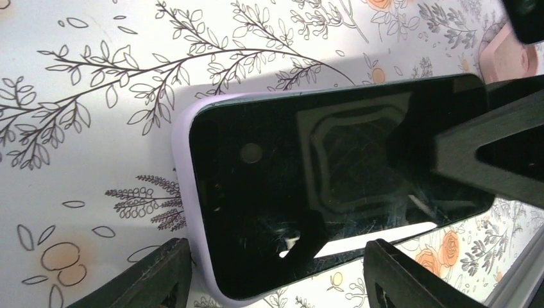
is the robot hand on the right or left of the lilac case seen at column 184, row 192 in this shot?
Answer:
right
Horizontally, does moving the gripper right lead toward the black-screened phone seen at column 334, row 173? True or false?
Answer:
true
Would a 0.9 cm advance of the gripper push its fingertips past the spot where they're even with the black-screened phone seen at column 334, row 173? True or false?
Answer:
false
